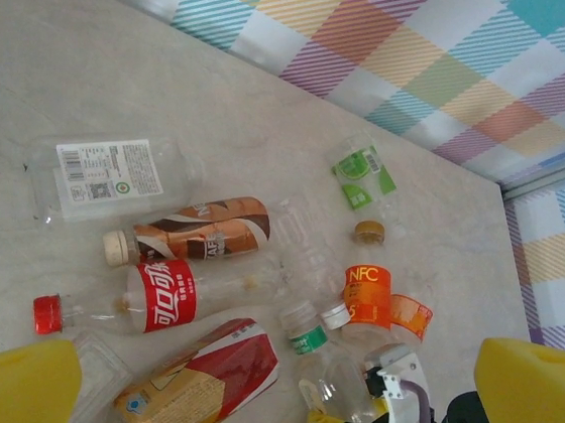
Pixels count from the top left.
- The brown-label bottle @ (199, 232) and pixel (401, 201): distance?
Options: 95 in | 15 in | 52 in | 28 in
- 15 in
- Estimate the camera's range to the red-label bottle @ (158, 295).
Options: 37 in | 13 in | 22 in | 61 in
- 13 in
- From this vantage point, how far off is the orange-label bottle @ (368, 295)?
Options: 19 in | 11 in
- 19 in
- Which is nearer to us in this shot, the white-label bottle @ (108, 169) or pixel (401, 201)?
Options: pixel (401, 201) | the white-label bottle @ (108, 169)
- the white-label bottle @ (108, 169)
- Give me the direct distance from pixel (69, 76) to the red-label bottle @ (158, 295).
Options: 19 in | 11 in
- 11 in
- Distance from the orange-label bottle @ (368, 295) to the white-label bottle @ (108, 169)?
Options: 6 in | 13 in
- 13 in
